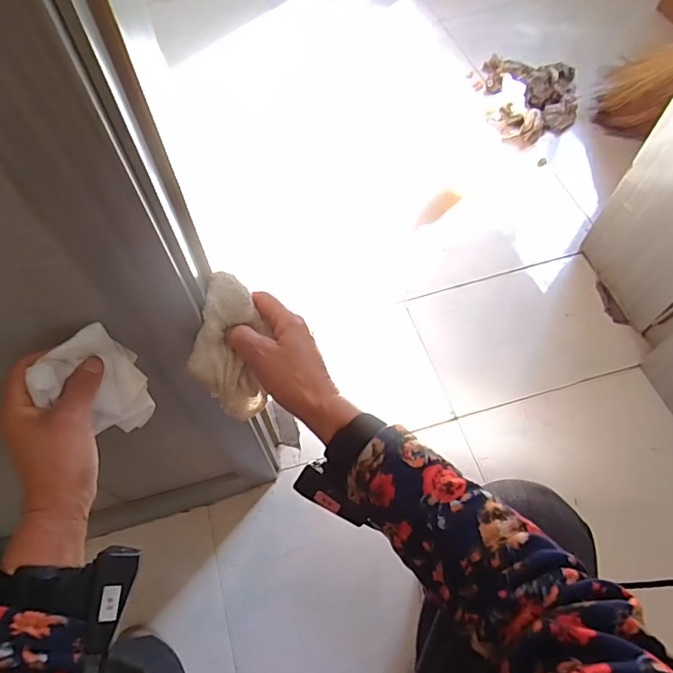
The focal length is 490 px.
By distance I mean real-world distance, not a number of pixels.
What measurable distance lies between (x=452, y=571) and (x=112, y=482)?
27.30 inches

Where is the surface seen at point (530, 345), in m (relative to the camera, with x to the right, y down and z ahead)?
(0.415, 0.021, 1.072)

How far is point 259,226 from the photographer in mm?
1318

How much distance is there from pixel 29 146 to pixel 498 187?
1218mm

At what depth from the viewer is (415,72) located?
151.0cm

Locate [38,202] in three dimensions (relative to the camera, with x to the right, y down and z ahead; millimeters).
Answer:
(-185, -82, 304)

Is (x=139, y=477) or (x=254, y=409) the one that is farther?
(x=139, y=477)

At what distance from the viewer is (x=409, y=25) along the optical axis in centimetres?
158.4

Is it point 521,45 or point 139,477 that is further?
point 521,45

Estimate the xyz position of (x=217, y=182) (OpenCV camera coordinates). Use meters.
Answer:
(-0.314, -0.400, 1.304)

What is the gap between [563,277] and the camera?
1.09m

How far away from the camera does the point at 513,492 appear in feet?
1.41

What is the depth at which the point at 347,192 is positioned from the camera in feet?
4.42

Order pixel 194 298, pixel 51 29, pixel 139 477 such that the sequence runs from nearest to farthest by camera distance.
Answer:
pixel 51 29, pixel 194 298, pixel 139 477

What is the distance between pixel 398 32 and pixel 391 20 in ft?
0.18

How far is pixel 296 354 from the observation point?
0.42 metres

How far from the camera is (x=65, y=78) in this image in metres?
0.25

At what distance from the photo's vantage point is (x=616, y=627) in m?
0.28

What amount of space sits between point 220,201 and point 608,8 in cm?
134.8

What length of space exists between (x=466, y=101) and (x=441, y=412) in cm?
94.2

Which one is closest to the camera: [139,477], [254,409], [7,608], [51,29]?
[51,29]

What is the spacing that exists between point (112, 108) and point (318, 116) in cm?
125.4

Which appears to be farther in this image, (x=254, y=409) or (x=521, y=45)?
(x=521, y=45)
